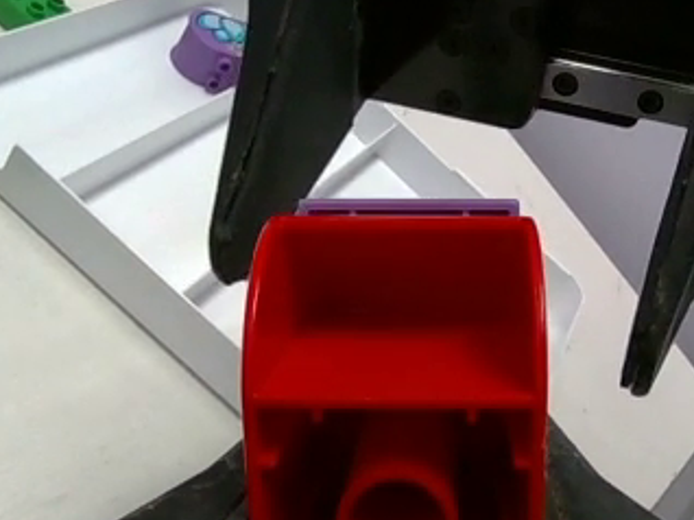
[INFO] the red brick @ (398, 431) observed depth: 9.7 cm
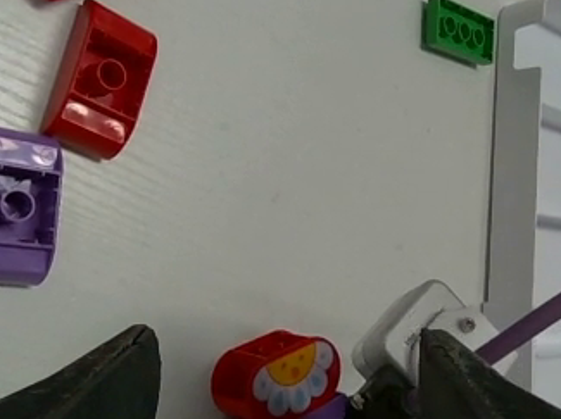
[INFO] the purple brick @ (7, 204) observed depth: 27.8 cm
